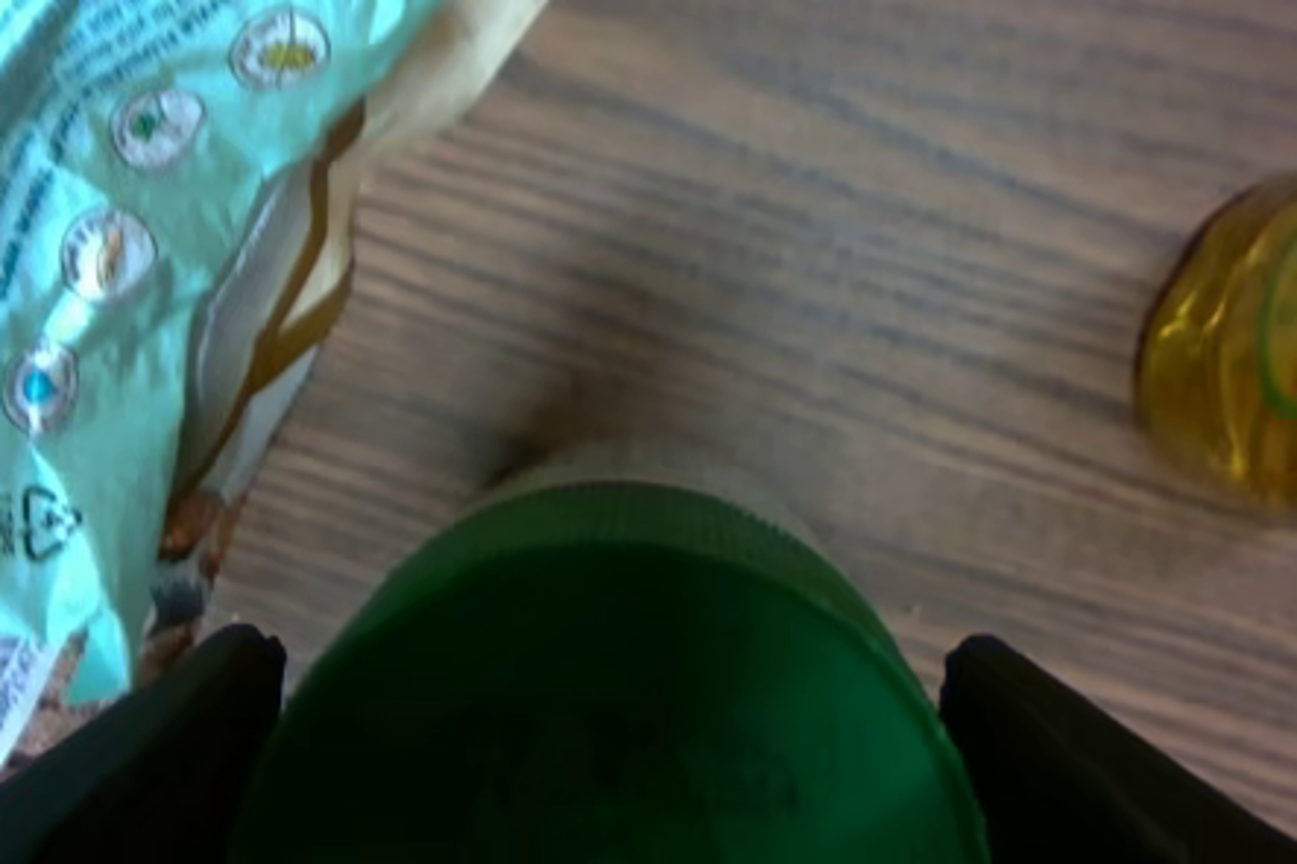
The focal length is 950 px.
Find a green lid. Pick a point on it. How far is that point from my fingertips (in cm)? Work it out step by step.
Where the fingertips would meet: at (631, 682), depth ≈ 9.5 cm
Green lid: at (613, 689), depth ≈ 7.4 cm
Ahead = object depth − fingertip depth = 7.4 − 9.5 = -2.1 cm
Right of the fingertips ≈ -0.1 cm
Down from the fingertips ≈ -0.7 cm
Total distance = √(ahead² + right² + down²) = √((-2.1)² + (-0.1)² + (-0.7)²) = 2.2 cm
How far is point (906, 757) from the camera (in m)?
0.074
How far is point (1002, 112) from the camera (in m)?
0.162
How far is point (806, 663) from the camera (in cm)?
7.4
